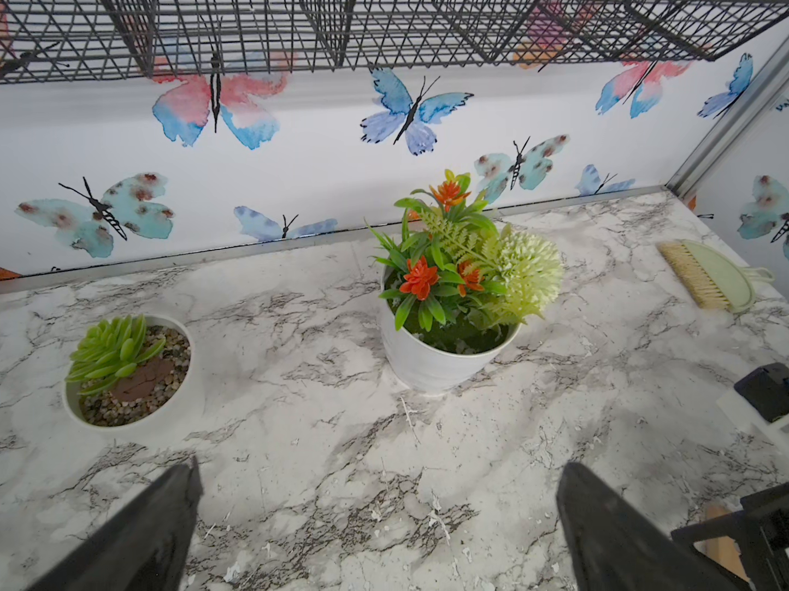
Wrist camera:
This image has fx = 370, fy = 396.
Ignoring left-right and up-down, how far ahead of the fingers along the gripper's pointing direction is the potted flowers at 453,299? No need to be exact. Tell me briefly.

18 cm from the fingertips.

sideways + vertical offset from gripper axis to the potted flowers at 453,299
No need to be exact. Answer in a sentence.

It's 6 cm right and 6 cm down in the gripper's frame.

